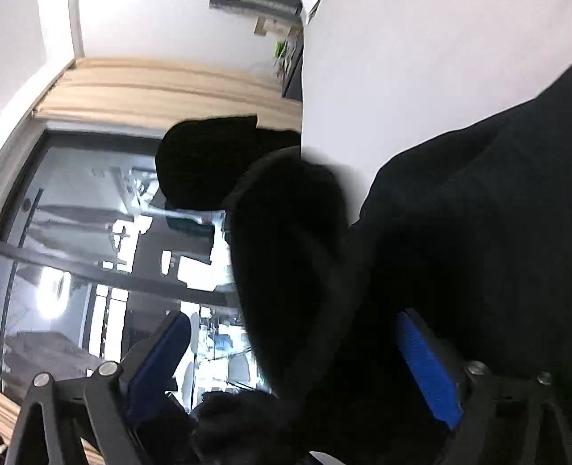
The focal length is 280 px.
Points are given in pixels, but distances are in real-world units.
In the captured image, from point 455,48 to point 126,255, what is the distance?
10.686ft

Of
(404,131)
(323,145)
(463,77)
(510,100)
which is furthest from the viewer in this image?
(323,145)

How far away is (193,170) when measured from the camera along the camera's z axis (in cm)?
138.6

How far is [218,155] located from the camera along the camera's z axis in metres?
1.375

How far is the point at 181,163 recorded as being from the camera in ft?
4.465

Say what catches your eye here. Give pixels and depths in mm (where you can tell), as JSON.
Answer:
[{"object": "pants", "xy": [491, 259]}, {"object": "large window", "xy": [81, 259]}, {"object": "bed", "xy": [425, 35], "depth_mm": 211}]

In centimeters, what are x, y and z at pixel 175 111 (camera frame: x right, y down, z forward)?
(-70.5, -76.3, 153.0)

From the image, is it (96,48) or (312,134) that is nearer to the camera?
(312,134)

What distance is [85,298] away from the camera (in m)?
2.760

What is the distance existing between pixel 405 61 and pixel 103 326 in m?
3.720

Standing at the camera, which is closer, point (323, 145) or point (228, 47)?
point (323, 145)

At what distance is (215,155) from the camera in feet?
4.501

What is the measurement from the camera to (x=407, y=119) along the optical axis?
0.243m

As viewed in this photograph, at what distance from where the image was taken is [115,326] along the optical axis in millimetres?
2793

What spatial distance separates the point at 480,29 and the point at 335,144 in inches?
12.31

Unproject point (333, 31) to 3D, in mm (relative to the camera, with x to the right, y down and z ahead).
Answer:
(122, -533, 581)

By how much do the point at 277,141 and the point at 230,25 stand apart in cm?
103.5

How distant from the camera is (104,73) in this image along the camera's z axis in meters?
1.479
